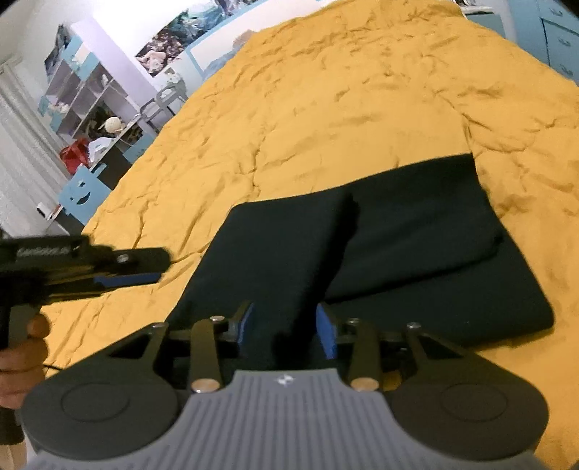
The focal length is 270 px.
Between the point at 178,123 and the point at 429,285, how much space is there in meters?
1.143

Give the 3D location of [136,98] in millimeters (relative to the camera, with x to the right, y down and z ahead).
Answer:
(-1187, -1131, 1655)

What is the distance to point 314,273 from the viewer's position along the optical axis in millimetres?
187

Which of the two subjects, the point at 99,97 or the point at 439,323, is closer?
the point at 439,323

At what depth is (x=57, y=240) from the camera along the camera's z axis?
12.0 centimetres

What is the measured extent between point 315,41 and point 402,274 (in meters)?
1.154

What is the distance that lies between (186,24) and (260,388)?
7.011ft

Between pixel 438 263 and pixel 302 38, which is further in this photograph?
pixel 302 38

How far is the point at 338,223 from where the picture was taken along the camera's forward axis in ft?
0.680

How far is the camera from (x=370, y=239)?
0.661 ft

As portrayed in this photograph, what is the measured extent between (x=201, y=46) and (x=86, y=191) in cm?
135.2

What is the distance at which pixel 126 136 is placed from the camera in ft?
5.727

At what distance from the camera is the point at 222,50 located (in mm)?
1497

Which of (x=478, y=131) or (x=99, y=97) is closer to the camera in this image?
(x=478, y=131)

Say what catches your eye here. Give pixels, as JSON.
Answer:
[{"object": "white curtain", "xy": [18, 151]}]

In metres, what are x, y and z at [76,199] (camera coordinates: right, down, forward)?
(-1.572, -0.322, 1.533)

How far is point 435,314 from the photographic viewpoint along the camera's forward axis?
16.3 cm

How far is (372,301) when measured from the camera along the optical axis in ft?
0.580
